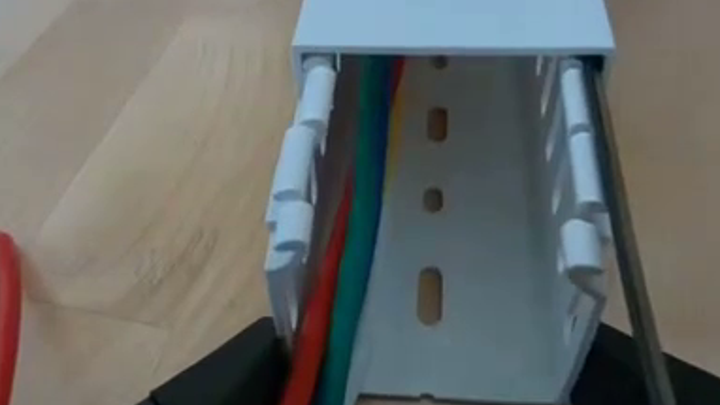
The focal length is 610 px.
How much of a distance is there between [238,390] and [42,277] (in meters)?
0.081

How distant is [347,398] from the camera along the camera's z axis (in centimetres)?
10.8

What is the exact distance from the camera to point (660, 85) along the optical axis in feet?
0.534

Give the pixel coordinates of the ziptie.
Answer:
(624, 272)

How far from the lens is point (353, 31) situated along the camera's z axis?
93mm

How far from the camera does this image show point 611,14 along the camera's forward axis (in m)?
0.185

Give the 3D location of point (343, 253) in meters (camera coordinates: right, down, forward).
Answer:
(-0.003, 0.009, 0.102)

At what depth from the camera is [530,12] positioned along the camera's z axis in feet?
0.307

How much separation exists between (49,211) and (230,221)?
45mm

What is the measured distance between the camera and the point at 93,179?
0.155 meters

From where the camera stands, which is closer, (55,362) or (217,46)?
(55,362)

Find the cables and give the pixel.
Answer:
[336,328]

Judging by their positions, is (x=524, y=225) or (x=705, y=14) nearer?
(x=524, y=225)

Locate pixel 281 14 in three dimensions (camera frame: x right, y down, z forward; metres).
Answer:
(-0.024, -0.059, 0.196)

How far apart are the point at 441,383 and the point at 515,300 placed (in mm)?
22

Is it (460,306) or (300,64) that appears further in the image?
(460,306)

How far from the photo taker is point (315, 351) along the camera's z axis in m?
0.090

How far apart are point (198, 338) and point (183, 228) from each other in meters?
0.030

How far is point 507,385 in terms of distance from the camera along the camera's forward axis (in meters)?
0.108
